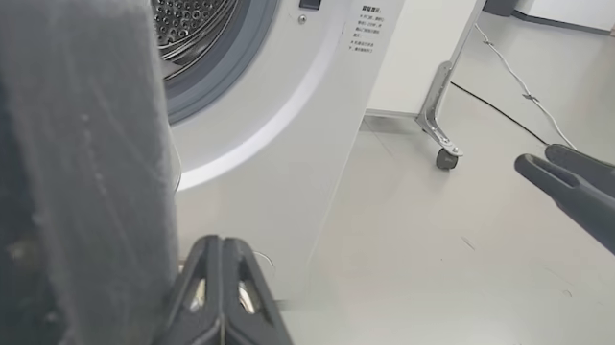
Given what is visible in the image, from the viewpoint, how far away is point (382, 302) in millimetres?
805

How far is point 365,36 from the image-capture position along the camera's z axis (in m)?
0.489

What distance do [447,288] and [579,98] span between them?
162.3 cm

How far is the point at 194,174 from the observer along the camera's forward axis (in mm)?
520

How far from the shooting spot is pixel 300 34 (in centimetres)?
48.2

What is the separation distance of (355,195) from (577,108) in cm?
135.9

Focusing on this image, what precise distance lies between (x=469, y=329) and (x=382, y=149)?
58.9 centimetres

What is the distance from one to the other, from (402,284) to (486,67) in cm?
160.9

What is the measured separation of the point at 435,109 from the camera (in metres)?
1.356

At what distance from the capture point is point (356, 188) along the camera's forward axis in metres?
1.097

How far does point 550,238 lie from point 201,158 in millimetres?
926

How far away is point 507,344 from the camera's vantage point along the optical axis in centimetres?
80.6

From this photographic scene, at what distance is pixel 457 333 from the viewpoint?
31.28 inches

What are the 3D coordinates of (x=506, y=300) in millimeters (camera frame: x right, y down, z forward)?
(361, 240, 906)

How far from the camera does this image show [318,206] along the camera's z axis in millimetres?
607

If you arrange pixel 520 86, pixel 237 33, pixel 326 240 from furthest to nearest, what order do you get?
pixel 520 86 → pixel 326 240 → pixel 237 33

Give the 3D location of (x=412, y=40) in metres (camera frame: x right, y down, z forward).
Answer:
(0.248, -0.316, 1.215)

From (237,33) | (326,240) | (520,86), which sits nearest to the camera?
(237,33)

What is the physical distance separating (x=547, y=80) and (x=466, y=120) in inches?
33.60

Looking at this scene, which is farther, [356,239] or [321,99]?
[356,239]

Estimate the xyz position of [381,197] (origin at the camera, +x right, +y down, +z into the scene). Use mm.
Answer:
(161, 63, 1089)

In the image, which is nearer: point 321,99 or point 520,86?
point 321,99

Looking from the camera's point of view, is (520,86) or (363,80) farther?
(520,86)
